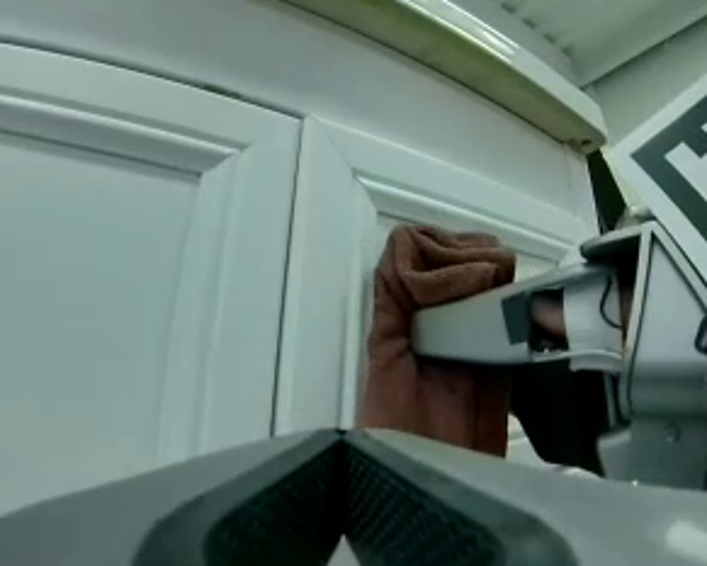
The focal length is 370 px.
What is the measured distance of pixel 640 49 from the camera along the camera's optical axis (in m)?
1.989

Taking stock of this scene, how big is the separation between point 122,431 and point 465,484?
142 mm

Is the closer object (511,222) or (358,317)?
(358,317)

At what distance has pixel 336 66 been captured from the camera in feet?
0.734

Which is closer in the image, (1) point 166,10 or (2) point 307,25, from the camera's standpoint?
(1) point 166,10

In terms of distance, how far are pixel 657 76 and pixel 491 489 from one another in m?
3.290

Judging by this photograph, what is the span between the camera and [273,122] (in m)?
0.193

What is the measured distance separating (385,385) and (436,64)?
25.5 centimetres

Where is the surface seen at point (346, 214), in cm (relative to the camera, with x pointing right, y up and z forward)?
(-0.4, 3.8, 20.2)

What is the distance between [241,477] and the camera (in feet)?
0.263

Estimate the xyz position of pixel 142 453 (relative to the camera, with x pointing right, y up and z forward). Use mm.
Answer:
(-92, -78, 142)

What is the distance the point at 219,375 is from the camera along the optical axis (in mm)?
161

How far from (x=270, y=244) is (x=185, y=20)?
5.89 inches

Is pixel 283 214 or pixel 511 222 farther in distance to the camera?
pixel 511 222

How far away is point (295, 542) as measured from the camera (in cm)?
8.6

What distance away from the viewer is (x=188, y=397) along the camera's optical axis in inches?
6.04

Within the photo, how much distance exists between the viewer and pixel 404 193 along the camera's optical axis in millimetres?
223

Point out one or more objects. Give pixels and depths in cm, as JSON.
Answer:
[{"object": "cloth", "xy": [428, 399], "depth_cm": 17.8}]
